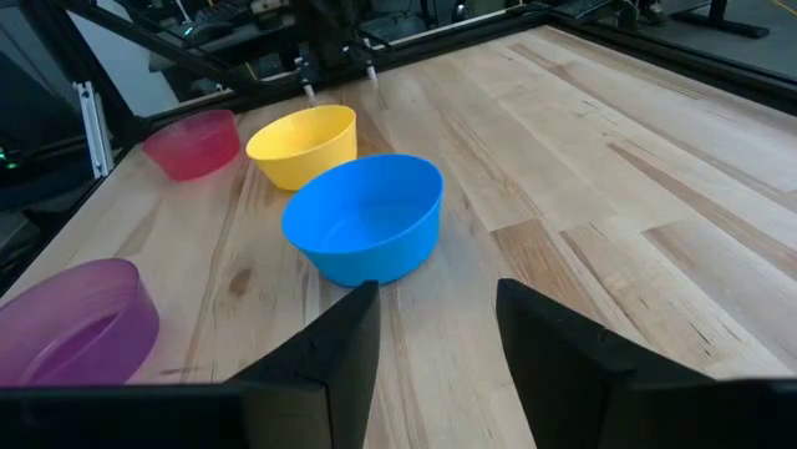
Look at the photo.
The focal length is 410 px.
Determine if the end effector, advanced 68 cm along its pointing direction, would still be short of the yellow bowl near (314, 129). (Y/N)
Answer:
N
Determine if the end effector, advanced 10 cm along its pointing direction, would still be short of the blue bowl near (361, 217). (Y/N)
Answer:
Y
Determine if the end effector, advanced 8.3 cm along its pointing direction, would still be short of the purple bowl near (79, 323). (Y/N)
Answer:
Y
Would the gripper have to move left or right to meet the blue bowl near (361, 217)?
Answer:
left
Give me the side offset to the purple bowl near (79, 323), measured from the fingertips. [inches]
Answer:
left: 10.6
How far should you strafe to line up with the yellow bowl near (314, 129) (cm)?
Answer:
left: 11.3
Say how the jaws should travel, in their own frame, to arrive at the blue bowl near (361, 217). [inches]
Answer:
left: 1.9, then down: 2.4, then forward: 9.2
